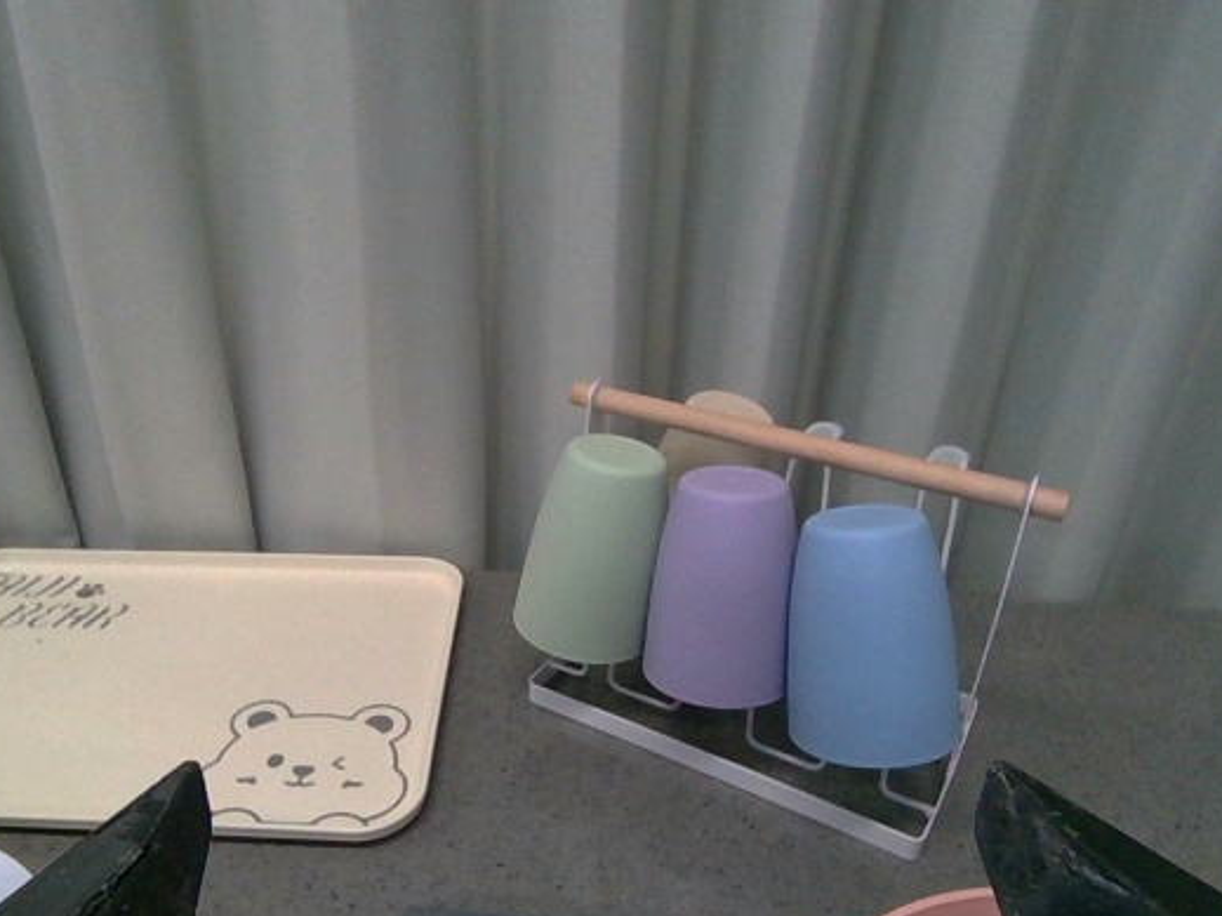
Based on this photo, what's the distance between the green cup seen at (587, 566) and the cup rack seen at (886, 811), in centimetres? approx. 19.3 centimeters
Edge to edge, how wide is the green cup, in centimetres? approx. 6.6 centimeters
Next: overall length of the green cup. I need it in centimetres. approx. 12.1 centimeters
